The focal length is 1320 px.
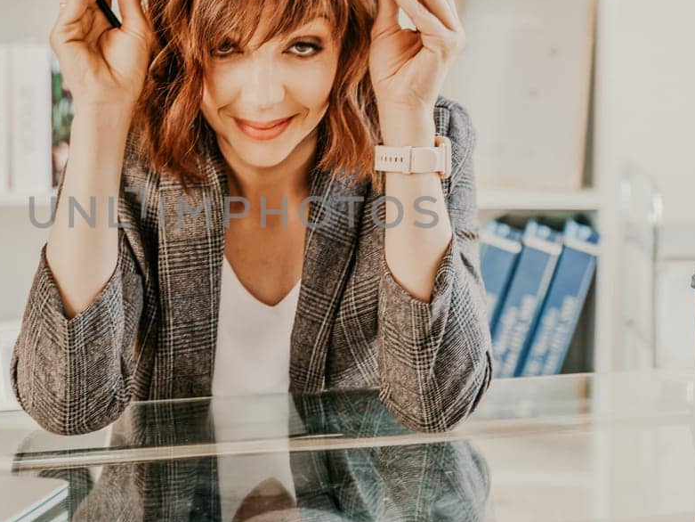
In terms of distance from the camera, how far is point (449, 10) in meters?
1.27

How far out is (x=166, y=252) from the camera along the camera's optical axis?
139cm

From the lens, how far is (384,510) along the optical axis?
0.96 m

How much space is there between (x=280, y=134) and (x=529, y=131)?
97 centimetres

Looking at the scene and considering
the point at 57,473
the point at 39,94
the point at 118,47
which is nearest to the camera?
the point at 57,473

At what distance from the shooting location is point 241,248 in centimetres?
148

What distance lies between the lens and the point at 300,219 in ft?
4.86

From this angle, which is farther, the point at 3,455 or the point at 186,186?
the point at 186,186

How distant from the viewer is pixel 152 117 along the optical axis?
1.38 meters

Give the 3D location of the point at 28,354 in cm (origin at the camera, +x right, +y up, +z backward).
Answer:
(-32, -9, -130)

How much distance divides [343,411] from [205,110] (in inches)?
14.0

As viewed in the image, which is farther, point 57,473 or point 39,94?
point 39,94

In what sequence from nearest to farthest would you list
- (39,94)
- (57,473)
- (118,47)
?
(57,473) < (118,47) < (39,94)

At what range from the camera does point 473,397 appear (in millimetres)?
1298

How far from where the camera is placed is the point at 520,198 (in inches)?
87.1

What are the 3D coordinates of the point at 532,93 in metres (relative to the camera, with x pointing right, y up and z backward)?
(0.31, 0.28, -2.25)

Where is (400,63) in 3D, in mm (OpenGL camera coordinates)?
(52, 195, -1302)

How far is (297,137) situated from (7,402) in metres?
0.79

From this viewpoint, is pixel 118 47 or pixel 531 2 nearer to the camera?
pixel 118 47

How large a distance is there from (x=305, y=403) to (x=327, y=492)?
10.4 inches

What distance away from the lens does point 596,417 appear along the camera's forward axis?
3.99ft

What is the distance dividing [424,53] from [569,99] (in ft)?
3.27

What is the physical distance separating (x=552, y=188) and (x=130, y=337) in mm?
1039
